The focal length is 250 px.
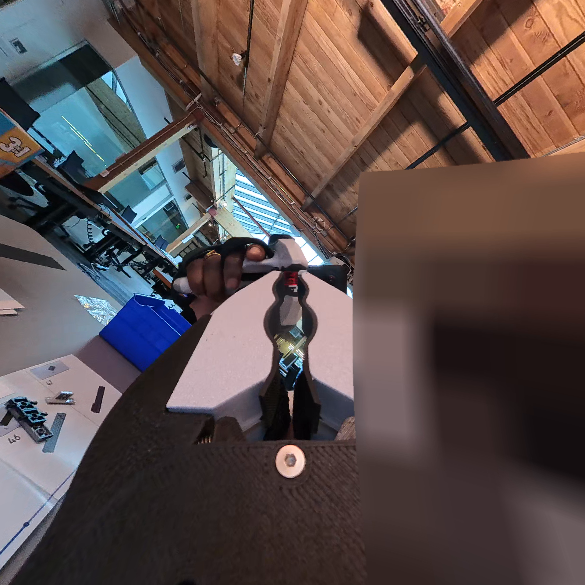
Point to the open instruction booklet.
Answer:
(28, 468)

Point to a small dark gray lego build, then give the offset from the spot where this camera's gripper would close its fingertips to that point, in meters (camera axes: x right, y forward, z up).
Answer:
(27, 414), offset (-0.247, 0.086, -0.124)

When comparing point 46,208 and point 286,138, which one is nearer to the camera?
point 46,208

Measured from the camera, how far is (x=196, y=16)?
9.969ft

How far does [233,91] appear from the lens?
3982mm

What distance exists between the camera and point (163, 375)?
7.1 cm

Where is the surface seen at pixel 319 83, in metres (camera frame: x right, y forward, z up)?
(0.310, 2.819, 2.406)

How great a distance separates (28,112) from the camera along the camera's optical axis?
2213 millimetres

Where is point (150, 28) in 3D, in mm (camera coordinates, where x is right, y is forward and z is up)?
(-2333, 4020, 4320)

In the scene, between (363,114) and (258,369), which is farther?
(363,114)

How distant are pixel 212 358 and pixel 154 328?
1.613 feet

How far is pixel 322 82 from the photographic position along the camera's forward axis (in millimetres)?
2781

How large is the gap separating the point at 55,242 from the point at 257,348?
14.475 ft

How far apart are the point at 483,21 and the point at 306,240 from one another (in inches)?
133.81

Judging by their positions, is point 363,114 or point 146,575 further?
point 363,114

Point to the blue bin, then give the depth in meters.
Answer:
(139,332), 0.491 meters

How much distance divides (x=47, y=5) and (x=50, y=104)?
46.54 inches

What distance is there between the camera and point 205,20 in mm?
3108

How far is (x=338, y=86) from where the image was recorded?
8.771 ft

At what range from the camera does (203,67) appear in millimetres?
3674
